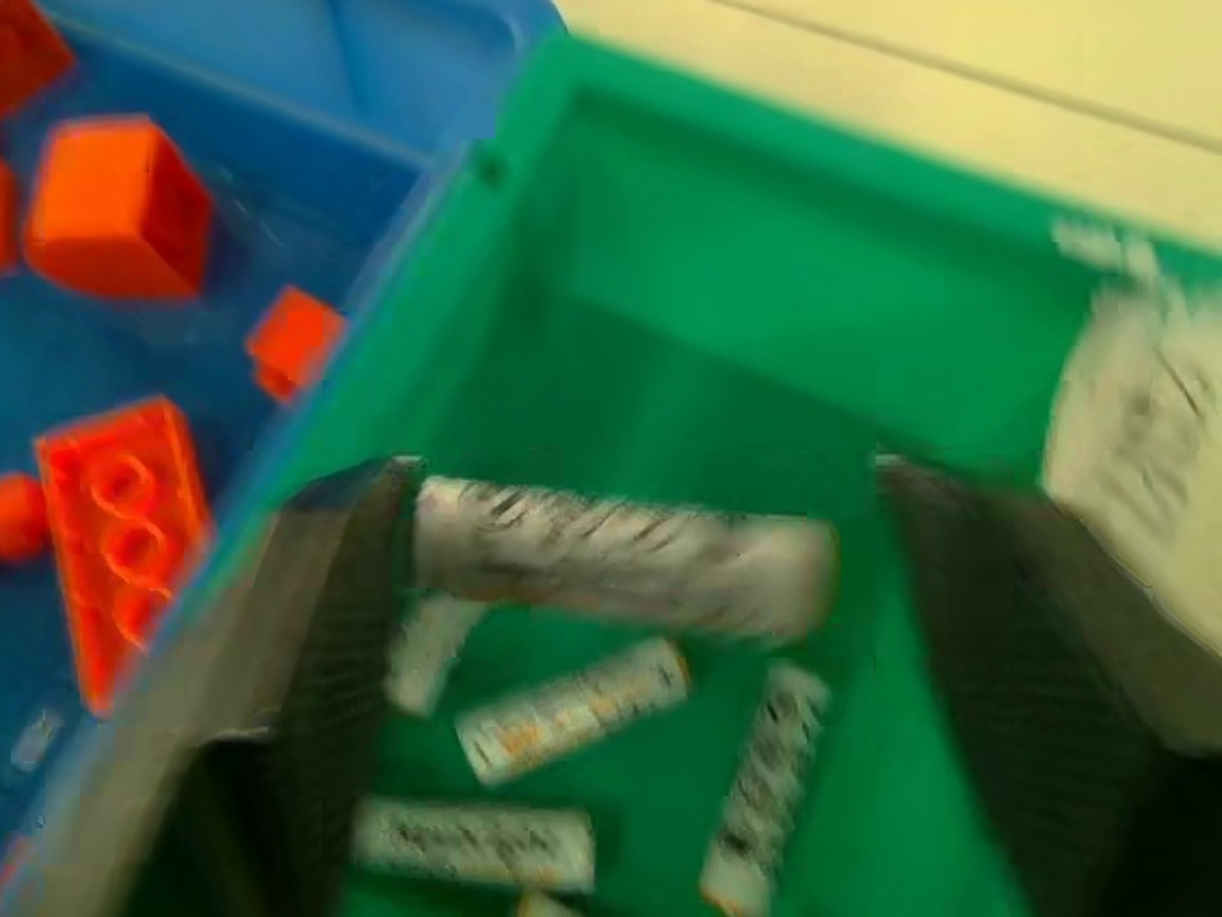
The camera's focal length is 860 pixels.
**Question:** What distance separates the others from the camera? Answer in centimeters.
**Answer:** 18.0 cm, roughly.

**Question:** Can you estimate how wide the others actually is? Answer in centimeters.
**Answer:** Best guess: 1.4 cm.

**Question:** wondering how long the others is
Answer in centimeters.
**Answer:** Probably 5.0 cm.

